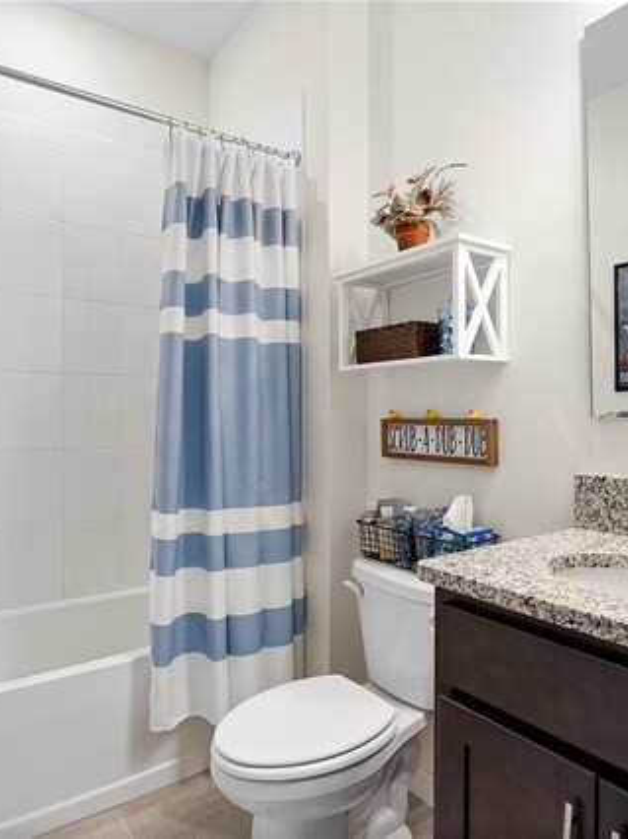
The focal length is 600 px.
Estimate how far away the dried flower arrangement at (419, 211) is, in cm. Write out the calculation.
Opposite edges: (374, 206), (466, 167)
Real span ~ 28.7 cm
Apparent span = sqrt((466 - 374)**2 + (206 - 167)**2) = 100 px
Depth = focal length * real span / apparent span = 600 * 28.7 / 100 = 172.2 cm
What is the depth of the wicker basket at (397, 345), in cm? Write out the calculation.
Opposite edges: (353, 346), (440, 336)
Real span ~ 24.6 cm
Apparent span = sqrt((440 - 353)**2 + (346 - 336)**2) = 88 px
Depth = focal length * real span / apparent span = 600 * 24.6 / 88 = 167.7 cm
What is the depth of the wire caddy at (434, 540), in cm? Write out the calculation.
Opposite edges: (358, 540), (499, 540)
Real span ~ 38.7 cm
Apparent span = 499 - 358 = 141 px
Depth = focal length * real span / apparent span = 600 * 38.7 / 141 = 164.7 cm
